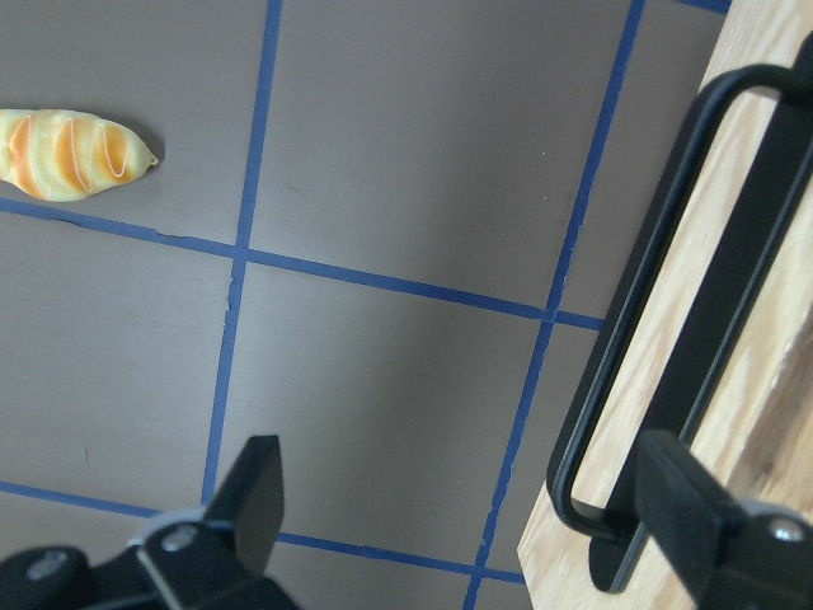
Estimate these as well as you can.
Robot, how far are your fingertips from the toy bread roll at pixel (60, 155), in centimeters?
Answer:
36.9 centimeters
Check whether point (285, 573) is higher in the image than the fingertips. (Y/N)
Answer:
N
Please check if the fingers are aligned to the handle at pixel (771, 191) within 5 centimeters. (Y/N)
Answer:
N
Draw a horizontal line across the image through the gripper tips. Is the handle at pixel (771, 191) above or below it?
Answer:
above
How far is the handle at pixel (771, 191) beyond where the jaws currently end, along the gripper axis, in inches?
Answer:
2.4 inches
